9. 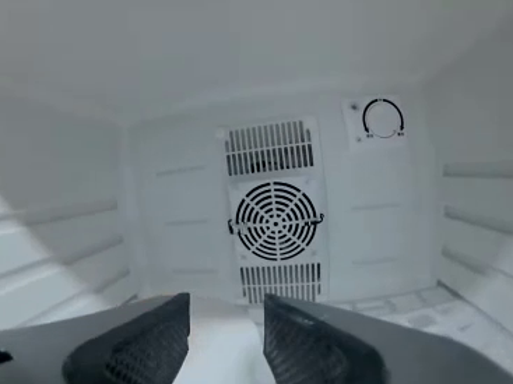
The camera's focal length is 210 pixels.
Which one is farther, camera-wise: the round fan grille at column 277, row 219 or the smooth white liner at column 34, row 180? Of the round fan grille at column 277, row 219 and the smooth white liner at column 34, row 180, the more remote from the camera is the round fan grille.
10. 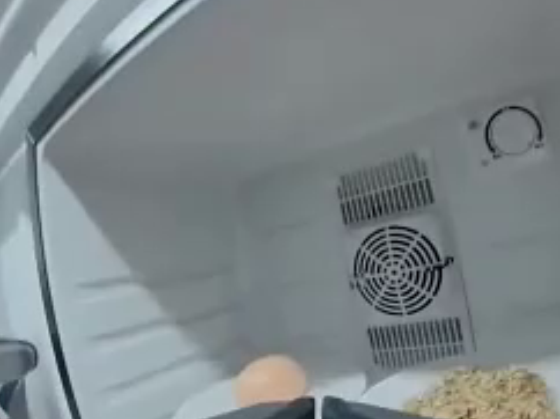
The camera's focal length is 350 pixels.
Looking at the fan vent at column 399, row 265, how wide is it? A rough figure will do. The width of the fan vent at column 399, row 265 is 82mm.
